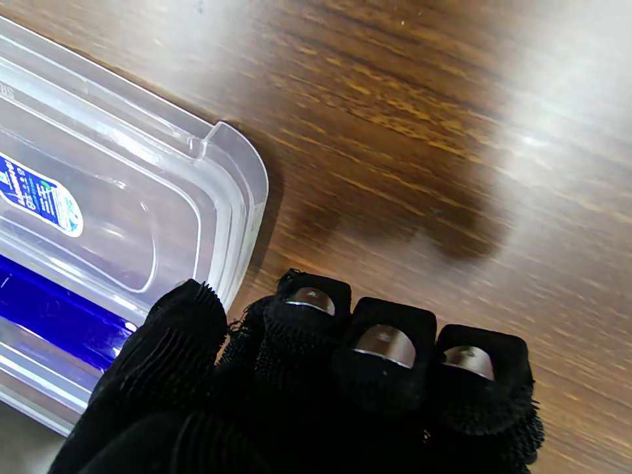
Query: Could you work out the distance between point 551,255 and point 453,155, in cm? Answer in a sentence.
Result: The 3D distance between point 551,255 and point 453,155 comes to 4.5 cm.
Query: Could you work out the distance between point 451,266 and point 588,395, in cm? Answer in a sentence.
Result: The 3D distance between point 451,266 and point 588,395 comes to 8.4 cm.
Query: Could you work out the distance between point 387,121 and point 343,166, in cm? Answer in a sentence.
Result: The 3D distance between point 387,121 and point 343,166 comes to 2.0 cm.
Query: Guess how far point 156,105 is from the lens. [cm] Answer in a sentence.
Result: Point 156,105 sits 11.8 cm from the camera.
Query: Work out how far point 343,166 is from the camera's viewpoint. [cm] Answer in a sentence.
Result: In camera coordinates, point 343,166 has a depth of 11.8 cm.
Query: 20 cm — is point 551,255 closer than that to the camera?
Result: Yes.
